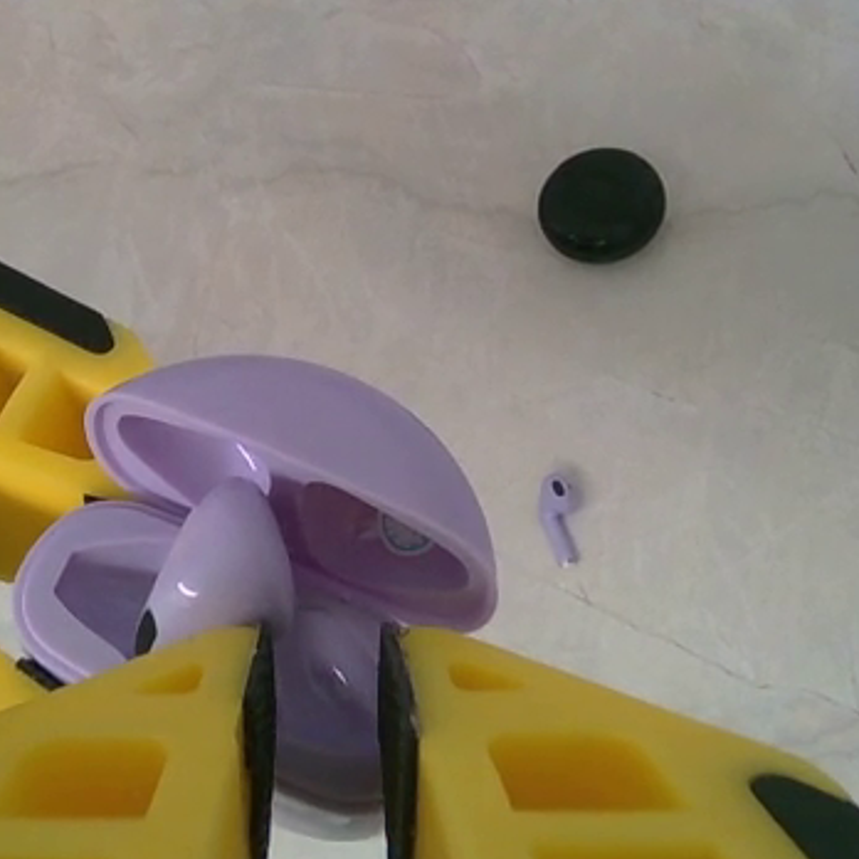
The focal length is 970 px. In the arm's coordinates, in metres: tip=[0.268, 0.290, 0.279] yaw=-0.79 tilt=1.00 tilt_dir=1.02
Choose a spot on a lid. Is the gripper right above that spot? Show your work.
Lid: at (378, 517)
Where the gripper would land: (336, 682)
Offset right in the image ~ 0.006 m
Offset up in the image ~ 0.016 m
Image right, in the arm's axes = (cos(yaw), sin(yaw)) = (cos(-0.79), sin(-0.79)) = (0.704, -0.710)
Image up, in the arm's axes = (-sin(yaw), cos(yaw)) = (0.710, 0.704)
Move = offset right * image right + offset up * image up = 0.006 * (0.704, -0.710) + 0.016 * (0.710, 0.704) = (0.016, 0.007) m
Goal = tip + move = (0.268, 0.290) + (0.016, 0.007) = (0.284, 0.297) m
Distance to move = sqrt(0.016**2 + 0.007**2) = 0.017 m
Lined up (within 0.02 m)? 0.017 < 0.02, so yes
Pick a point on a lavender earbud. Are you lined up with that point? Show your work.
Lavender earbud: at (559, 494)
Where the gripper would land: (336, 682)
Offset right in the image ~ -0.008 m (as if seen from straight overhead; perspective puts the point's pixel right of the landing spot)
Offset up in the image ~ 0.096 m
Image right, in the arm's axes = (cos(yaw), sin(yaw)) = (cos(-0.79), sin(-0.79)) = (0.704, -0.710)
Image up, in the arm's axes = (-sin(yaw), cos(yaw)) = (0.710, 0.704)
Move = offset right * image right + offset up * image up = -0.008 * (0.704, -0.710) + 0.096 * (0.710, 0.704) = (0.063, 0.073) m
Goal = tip + move = (0.268, 0.290) + (0.063, 0.073) = (0.331, 0.363) m
Distance to move = sqrt(0.063**2 + 0.073**2) = 0.096 m
Lined up (within 0.02 m)? 0.096 >= 0.02, so no
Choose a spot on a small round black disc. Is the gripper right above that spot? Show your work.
Small round black disc: at (603, 198)
Where the gripper would land: (336, 682)
Offset right in the image ~ 0.027 m
Offset up in the image ~ 0.207 m
Image right, in the arm's axes = (cos(yaw), sin(yaw)) = (cos(-0.79), sin(-0.79)) = (0.704, -0.710)
Image up, in the arm's axes = (-sin(yaw), cos(yaw)) = (0.710, 0.704)
Move = offset right * image right + offset up * image up = 0.027 * (0.704, -0.710) + 0.207 * (0.710, 0.704) = (0.166, 0.127) m
Goal = tip + move = (0.268, 0.290) + (0.166, 0.127) = (0.434, 0.417) m
Distance to move = sqrt(0.166**2 + 0.127**2) = 0.209 m
Lined up (within 0.02 m)? 0.209 >= 0.02, so no
